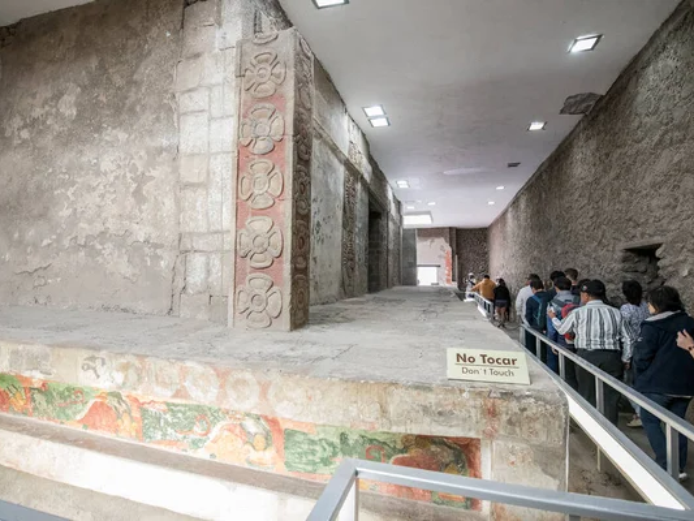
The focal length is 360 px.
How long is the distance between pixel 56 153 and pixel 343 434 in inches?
147

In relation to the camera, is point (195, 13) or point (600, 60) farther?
point (600, 60)

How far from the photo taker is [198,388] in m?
1.52

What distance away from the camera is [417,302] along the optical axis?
4.86 metres

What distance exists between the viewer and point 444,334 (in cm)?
227

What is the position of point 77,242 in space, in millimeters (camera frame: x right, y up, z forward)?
(-2403, 157, 3264)

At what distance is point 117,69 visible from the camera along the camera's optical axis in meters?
3.26

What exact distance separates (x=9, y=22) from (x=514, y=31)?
535 centimetres

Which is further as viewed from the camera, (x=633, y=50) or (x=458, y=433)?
(x=633, y=50)

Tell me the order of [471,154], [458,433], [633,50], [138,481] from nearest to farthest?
[458,433] < [138,481] < [633,50] < [471,154]

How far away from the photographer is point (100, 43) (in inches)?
132

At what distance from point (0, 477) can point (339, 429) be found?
1.91m

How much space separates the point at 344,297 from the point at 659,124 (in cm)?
430

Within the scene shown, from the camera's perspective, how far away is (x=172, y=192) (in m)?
2.98

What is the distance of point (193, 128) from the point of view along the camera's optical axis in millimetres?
2942

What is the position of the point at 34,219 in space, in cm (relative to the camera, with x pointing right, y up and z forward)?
(-293, 38, 344)

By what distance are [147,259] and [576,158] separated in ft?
22.1

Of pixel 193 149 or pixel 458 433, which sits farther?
pixel 193 149

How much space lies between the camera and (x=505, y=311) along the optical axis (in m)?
10.6

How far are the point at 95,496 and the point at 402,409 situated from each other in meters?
1.59

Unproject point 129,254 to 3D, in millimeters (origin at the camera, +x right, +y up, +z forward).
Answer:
(-1833, 49, 3076)

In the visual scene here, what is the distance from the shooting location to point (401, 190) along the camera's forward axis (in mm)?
10782

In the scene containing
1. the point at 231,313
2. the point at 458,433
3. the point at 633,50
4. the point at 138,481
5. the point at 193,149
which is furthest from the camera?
the point at 633,50
